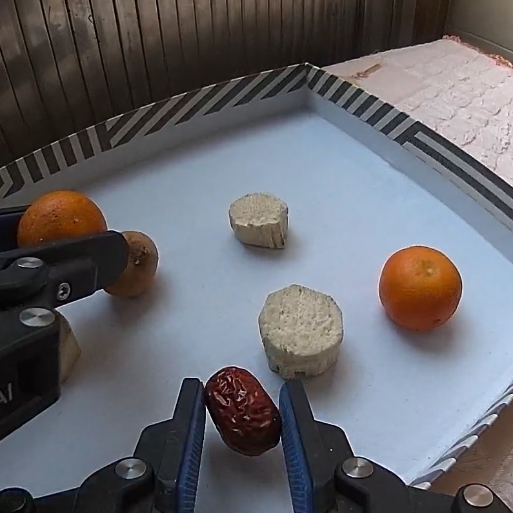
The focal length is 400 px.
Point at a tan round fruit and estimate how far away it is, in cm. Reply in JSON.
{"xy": [135, 280], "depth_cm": 15.6}
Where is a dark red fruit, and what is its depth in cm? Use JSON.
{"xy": [247, 417], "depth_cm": 10.8}
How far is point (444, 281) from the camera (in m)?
0.13
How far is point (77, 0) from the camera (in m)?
0.25
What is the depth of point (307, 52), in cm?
47.2
